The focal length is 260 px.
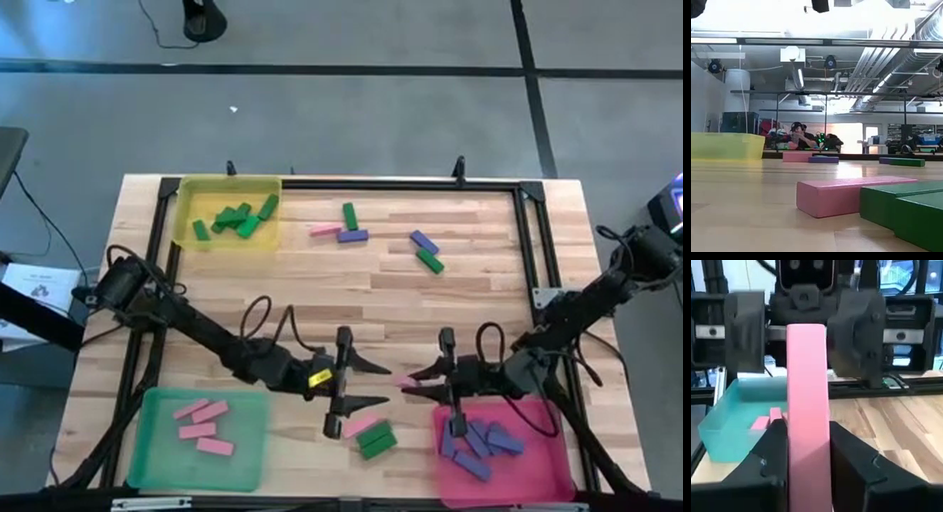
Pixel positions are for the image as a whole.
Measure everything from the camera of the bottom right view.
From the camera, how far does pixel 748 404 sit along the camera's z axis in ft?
2.080

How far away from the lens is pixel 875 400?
2.155 ft

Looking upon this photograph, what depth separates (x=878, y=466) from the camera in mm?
70

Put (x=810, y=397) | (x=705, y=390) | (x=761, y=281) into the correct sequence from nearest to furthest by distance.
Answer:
(x=810, y=397), (x=705, y=390), (x=761, y=281)

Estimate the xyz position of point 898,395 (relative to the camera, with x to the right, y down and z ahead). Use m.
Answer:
(0.202, 0.025, 0.677)

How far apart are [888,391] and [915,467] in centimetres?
28.0

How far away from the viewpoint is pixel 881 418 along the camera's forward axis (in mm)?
569

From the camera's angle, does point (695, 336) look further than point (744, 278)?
No

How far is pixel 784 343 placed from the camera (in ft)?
0.647

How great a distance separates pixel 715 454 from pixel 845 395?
1.170ft

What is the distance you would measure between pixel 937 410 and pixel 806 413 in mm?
577

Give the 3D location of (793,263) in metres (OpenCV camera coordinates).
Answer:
(-0.019, -0.094, 0.201)

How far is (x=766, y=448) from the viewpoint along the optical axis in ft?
0.253

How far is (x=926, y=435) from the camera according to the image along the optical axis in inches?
19.93

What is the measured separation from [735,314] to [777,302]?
4.0 centimetres

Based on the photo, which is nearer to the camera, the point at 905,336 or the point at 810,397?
the point at 810,397

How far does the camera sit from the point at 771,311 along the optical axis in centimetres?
19.9
